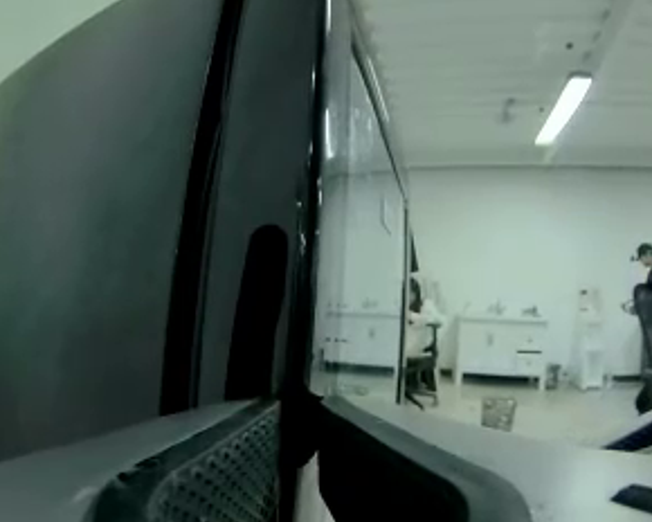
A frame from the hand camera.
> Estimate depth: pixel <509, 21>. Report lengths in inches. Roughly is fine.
Approx. 85 inches
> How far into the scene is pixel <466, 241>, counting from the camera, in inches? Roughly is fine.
Approx. 161 inches
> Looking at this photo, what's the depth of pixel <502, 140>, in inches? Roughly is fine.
Approx. 158 inches
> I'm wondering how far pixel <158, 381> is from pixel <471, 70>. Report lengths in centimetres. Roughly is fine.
Approx. 359 centimetres
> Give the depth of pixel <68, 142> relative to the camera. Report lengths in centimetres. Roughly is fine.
Approx. 14 centimetres
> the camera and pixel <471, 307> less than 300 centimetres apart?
No
